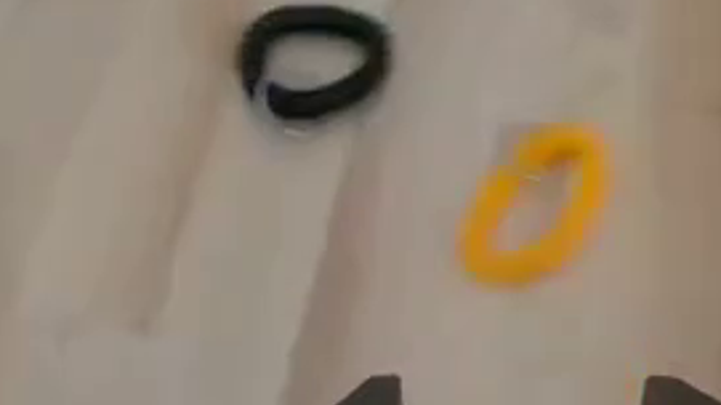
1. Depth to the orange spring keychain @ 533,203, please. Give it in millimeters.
286 millimetres
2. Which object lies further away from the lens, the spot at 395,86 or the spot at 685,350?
the spot at 395,86
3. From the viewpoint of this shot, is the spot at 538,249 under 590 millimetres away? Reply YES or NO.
YES
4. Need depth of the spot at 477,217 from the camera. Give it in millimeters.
285 millimetres
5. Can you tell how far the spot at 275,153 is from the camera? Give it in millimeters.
301 millimetres
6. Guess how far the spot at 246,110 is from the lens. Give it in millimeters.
308 millimetres
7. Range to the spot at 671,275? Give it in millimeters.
273 millimetres
